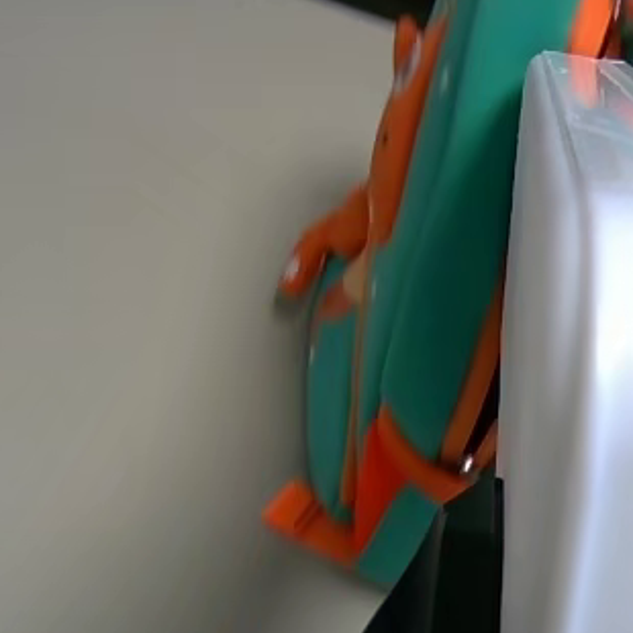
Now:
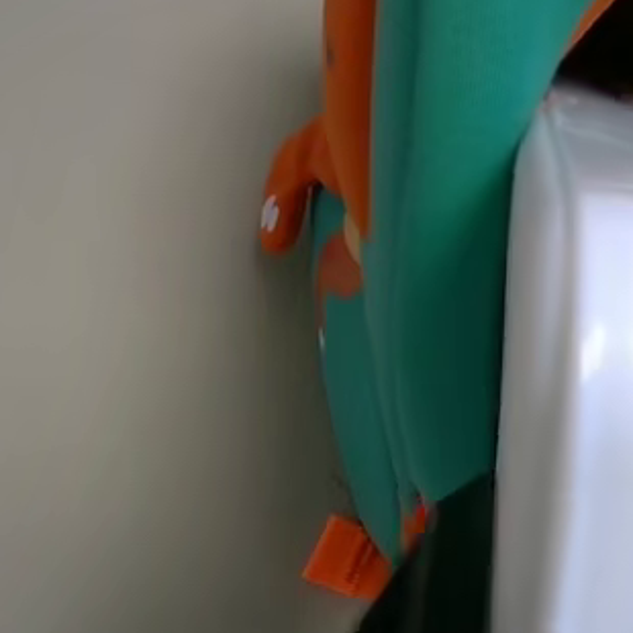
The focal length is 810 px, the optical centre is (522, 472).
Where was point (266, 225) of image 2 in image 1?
[288, 276]
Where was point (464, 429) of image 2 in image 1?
[372, 320]
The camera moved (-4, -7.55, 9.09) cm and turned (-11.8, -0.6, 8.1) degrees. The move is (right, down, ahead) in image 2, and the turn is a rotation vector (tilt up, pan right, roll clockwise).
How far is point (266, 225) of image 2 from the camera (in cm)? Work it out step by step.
Same point in image 1: (288, 276)
Lens distortion: small
With the camera's turn undone = (288, 276) rotated by (11.8, 0.6, -8.1) degrees = (242, 127)
Shift in y = 127 − 225 = -98 px
Pixels from centre = 127 − 472 = -345 px
Depth = (focal length × move down − pixels from centre × move ahead) / shift = (810 × (-7.55) − (-345) × 9.09) / (-98) = (-6115.5 − (-3136.05)) / (-98) = -2979.45 / (-98) = 30.4 cm
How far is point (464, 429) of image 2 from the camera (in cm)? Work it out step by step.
Same point in image 1: (372, 320)
Lens distortion: small
With the camera's turn undone = (372, 320) rotated by (11.8, 0.6, -8.1) degrees = (339, 163)
Shift in y = 163 − 429 = -266 px
Pixels from centre = 163 − 472 = -309 px
Depth = (focal length × move down − pixels from centre × move ahead) / shift = (810 × (-7.55) − (-309) × 9.09) / (-266) = (-6115.5 − (-2808.81)) / (-266) = -3306.69 / (-266) = 12.4 cm
